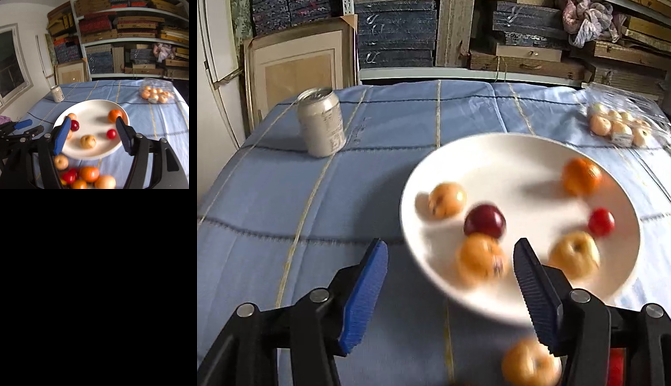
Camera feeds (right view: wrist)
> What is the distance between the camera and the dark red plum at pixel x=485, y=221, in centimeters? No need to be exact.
23 centimeters
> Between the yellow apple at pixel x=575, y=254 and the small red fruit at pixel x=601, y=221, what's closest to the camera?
The yellow apple
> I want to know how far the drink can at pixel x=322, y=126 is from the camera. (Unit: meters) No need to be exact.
0.34 meters
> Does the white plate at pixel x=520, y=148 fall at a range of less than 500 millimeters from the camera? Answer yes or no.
Yes
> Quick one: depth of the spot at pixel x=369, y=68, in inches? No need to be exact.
49 inches
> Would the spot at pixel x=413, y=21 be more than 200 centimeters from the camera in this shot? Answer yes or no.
No
